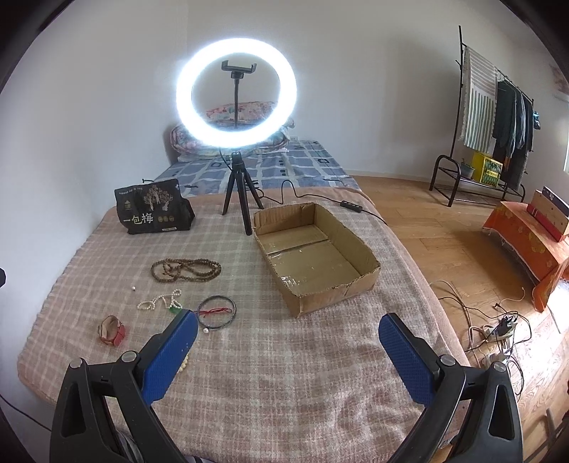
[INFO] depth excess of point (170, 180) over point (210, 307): 11.9cm
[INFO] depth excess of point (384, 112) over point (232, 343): 116.0cm
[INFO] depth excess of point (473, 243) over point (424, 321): 71.9cm
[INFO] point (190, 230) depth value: 55.4cm
